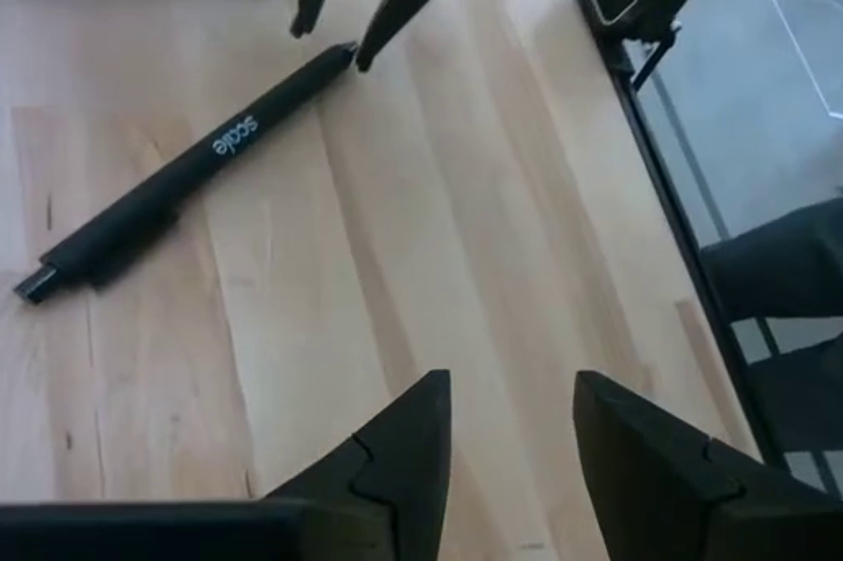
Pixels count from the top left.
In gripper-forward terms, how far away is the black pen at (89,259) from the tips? ~0.034 m
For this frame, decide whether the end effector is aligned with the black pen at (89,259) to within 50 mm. No
